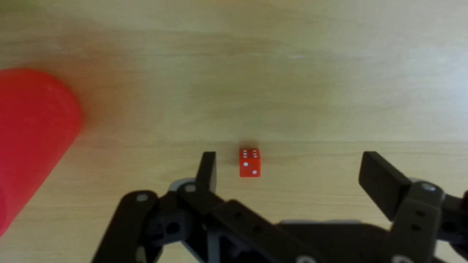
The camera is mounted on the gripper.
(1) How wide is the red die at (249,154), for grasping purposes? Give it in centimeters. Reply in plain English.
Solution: To grasp the red die at (249,154), the gripper must open about 1.5 centimetres.
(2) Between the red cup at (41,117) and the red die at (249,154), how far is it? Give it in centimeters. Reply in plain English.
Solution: A string stretched from the red die at (249,154) to the red cup at (41,117) would measure 12.6 centimetres.
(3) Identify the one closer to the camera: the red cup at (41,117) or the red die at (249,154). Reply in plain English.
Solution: Between the red cup at (41,117) and the red die at (249,154), the one closer to the camera is the red cup.
